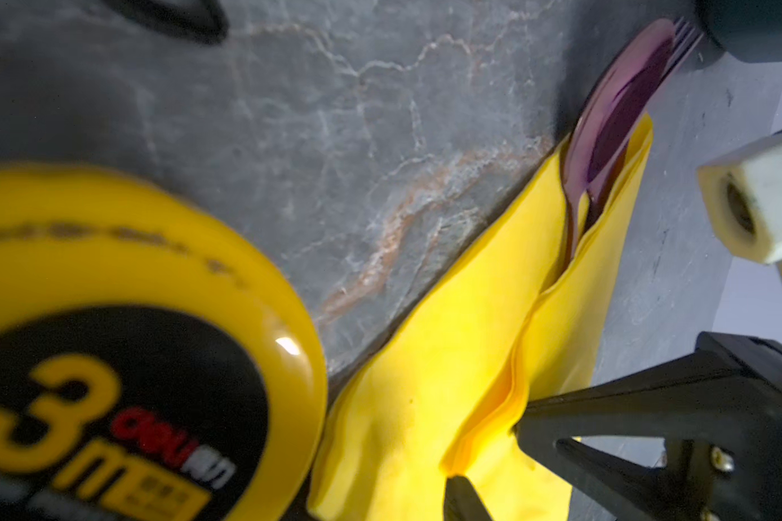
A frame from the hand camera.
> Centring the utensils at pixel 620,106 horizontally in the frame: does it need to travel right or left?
left
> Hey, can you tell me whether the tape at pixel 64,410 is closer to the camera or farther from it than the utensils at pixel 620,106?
closer
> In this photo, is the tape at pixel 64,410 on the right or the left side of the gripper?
left
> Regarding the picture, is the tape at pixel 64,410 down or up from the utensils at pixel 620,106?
down
